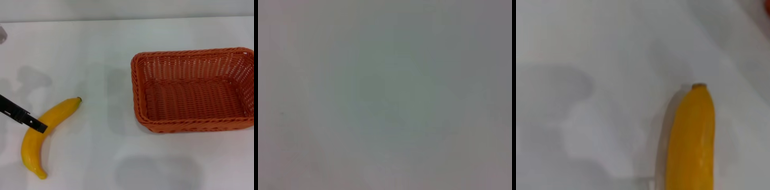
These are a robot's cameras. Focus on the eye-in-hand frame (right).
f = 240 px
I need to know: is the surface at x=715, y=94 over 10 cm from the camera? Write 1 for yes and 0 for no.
1
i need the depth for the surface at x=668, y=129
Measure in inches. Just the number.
11
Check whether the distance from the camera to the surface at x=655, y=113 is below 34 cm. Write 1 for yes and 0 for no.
1
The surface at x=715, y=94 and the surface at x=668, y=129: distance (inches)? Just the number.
3
